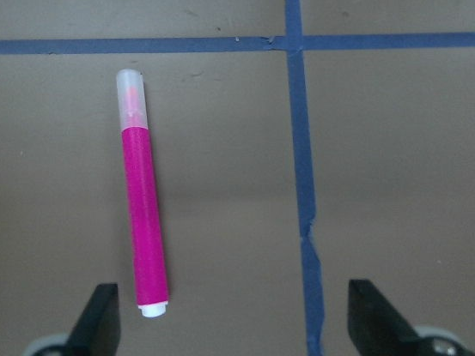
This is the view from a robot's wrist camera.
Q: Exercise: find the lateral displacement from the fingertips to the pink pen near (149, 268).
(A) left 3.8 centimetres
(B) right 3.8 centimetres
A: A
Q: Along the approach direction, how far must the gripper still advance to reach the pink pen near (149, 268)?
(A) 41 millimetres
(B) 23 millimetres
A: A
